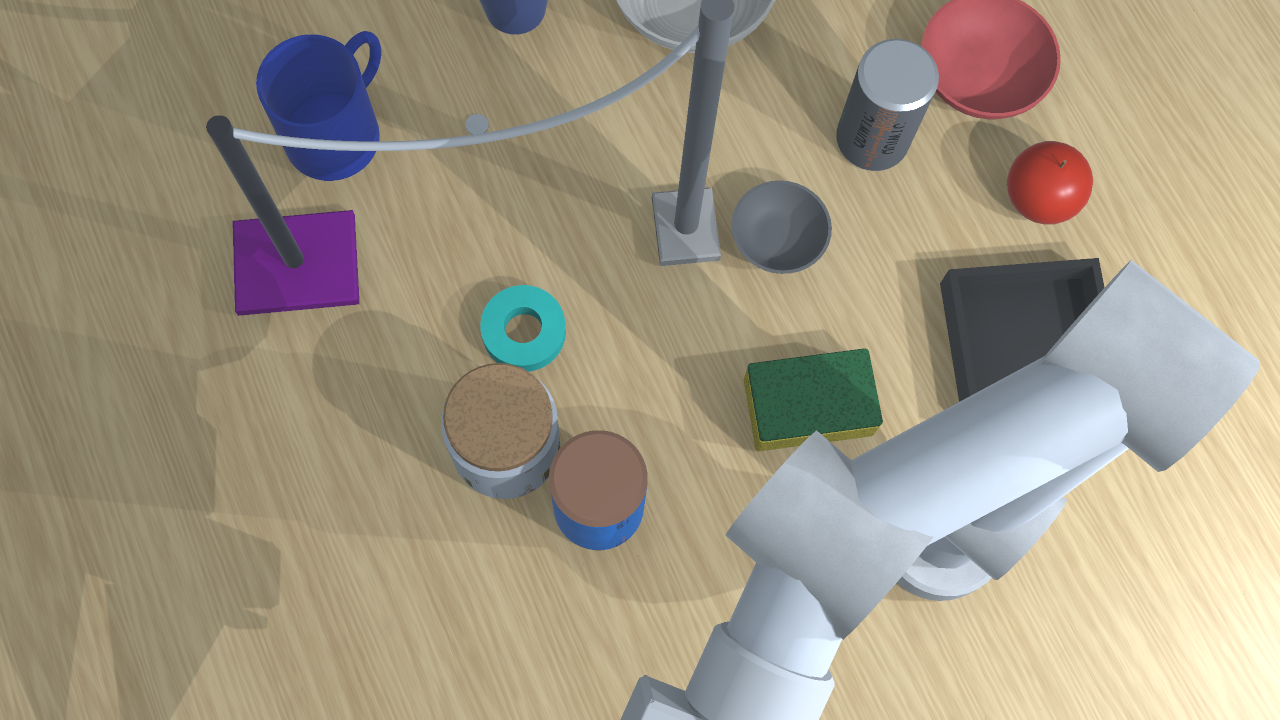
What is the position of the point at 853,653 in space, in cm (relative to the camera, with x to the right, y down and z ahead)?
(17.0, 23.4, 113.7)

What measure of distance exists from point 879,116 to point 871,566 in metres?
0.540

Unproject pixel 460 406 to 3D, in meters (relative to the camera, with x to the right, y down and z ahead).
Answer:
(-0.136, 0.035, 1.082)

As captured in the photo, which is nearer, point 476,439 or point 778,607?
point 778,607

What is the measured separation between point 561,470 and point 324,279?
11.53 inches

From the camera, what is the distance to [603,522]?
3.457ft

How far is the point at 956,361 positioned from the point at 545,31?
18.61 inches

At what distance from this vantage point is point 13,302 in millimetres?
1207

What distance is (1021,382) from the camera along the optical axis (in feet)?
2.434

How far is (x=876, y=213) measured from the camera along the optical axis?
4.104 ft

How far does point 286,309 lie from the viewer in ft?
3.952

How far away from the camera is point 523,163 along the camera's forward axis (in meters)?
1.257

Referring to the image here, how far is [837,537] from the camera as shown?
28.73 inches

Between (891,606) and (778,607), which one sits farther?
(891,606)

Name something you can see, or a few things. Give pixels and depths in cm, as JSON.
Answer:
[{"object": "can", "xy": [598, 489], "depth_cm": 106.0}, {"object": "jar", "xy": [501, 430], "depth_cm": 107.7}]

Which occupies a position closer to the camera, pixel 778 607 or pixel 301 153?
pixel 778 607

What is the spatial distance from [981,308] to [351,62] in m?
0.571

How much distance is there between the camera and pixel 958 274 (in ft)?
3.934
